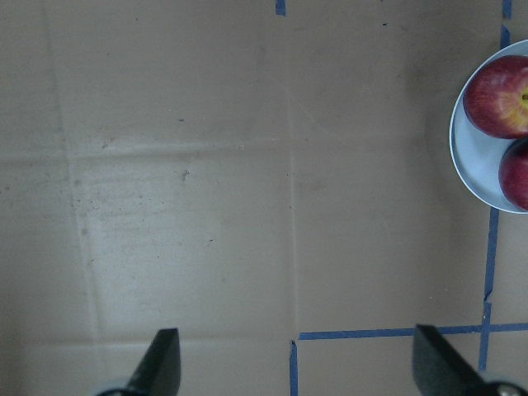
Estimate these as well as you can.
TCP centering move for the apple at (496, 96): 7.7 inches right, 5.2 inches up
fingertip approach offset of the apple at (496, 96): 7.8 inches
